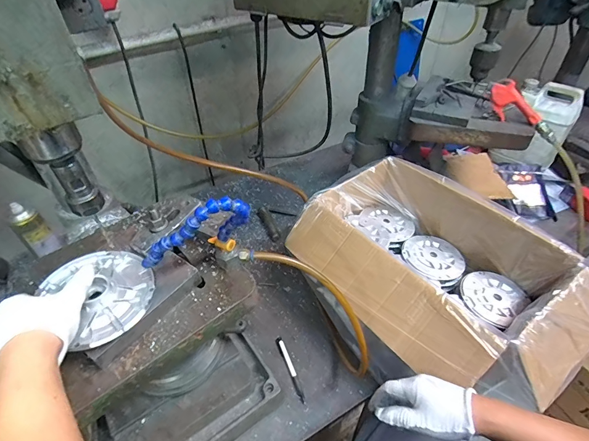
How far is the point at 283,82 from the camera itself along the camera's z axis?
4.112 ft

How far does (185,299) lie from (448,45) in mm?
1314

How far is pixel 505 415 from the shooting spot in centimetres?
41.1

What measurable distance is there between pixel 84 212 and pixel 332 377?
0.536 m

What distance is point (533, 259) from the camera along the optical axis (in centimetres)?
65.7

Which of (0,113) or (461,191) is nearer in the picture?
(0,113)

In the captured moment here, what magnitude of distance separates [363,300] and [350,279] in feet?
0.157

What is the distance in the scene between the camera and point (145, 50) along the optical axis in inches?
36.62

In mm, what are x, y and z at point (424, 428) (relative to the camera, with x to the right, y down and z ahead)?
(161, 260, 428)

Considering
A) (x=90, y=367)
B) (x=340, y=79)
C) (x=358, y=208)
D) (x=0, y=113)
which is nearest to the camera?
(x=0, y=113)

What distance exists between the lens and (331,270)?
0.674m

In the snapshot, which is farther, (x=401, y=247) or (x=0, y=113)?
(x=401, y=247)

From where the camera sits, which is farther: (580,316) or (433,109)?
(433,109)

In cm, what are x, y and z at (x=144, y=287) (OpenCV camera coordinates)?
(-18.7, 8.4, 42.9)

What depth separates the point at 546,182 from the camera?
1.014 m

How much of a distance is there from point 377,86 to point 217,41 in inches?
20.30

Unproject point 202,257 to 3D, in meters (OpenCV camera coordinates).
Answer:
(-0.135, 0.054, 0.504)

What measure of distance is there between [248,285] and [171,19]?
0.876 meters

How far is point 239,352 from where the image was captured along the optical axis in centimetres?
67.7

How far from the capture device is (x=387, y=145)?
93.8 centimetres

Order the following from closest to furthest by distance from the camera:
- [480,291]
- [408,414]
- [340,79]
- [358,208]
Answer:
[408,414] < [480,291] < [358,208] < [340,79]

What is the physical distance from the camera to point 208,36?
101.0 cm

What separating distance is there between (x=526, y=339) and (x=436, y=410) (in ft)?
0.610
